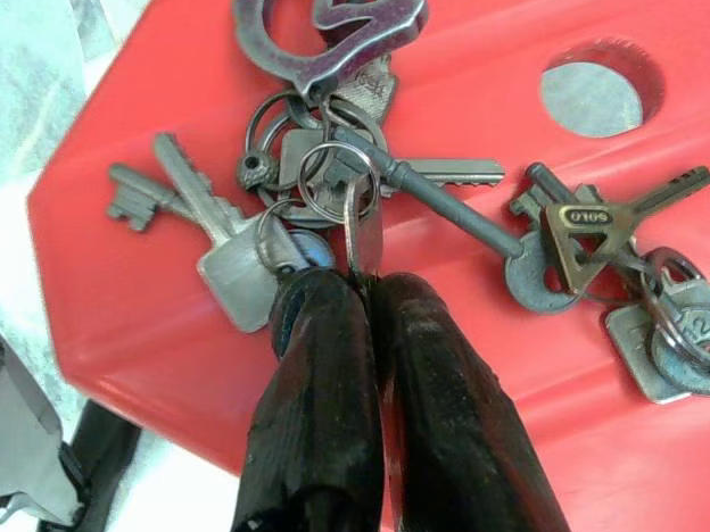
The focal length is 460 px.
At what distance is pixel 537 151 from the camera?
118 mm

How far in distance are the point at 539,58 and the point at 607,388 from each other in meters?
0.086

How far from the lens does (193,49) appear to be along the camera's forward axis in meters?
0.124

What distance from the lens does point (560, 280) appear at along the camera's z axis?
0.348ft

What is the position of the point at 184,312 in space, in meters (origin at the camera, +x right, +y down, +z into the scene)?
(-0.043, 0.012, 0.117)

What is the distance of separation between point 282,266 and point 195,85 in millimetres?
58

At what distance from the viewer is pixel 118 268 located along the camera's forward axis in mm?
119

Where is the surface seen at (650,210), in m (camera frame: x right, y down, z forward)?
(0.070, -0.013, 0.109)

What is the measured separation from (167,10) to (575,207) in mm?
120

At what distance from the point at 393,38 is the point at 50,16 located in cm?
72.2

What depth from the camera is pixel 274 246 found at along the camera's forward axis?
0.350 feet

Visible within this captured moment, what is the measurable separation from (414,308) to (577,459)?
0.205 feet

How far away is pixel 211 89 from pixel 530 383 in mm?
111

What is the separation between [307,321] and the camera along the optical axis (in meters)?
0.074

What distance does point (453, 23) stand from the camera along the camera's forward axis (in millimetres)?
123

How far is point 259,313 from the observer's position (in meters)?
0.108

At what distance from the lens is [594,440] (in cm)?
10.8

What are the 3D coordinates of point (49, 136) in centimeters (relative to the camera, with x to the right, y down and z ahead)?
(-40.0, -16.9, 59.5)
